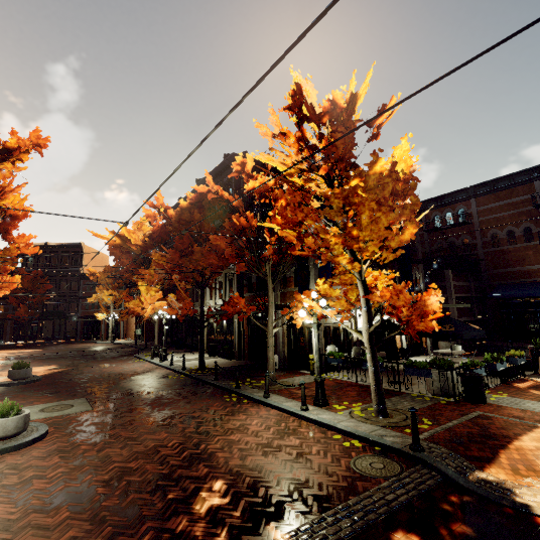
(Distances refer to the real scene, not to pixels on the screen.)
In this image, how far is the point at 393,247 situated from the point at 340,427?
497 centimetres

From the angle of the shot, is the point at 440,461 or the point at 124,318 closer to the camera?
the point at 440,461

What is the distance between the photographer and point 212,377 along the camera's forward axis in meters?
15.9

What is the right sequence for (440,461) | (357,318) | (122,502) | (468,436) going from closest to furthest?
(122,502) → (440,461) → (468,436) → (357,318)

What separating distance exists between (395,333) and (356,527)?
503 centimetres

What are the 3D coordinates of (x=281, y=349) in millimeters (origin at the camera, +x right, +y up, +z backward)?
(595, -4393, -18339)

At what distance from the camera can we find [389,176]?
8.09 metres

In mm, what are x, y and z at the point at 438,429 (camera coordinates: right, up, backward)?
(4212, -3990, -8508)

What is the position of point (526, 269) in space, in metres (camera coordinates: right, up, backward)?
(17.86, 0.11, -23.55)

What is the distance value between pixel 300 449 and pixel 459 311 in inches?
776

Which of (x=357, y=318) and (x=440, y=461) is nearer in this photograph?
(x=440, y=461)

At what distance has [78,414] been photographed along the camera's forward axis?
1063cm

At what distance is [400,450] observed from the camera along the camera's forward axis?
24.0 ft

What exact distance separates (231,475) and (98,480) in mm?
2626

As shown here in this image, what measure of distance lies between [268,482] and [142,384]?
10.9m

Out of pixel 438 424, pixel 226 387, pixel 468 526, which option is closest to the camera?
pixel 468 526

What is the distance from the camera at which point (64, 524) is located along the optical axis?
5.02m

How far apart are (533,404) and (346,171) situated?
925cm

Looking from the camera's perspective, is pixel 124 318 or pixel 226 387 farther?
pixel 124 318

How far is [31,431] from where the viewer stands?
8.67 m

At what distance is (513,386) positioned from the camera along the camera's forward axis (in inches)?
515

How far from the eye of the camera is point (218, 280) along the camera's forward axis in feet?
80.2

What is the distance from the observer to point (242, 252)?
14175 mm
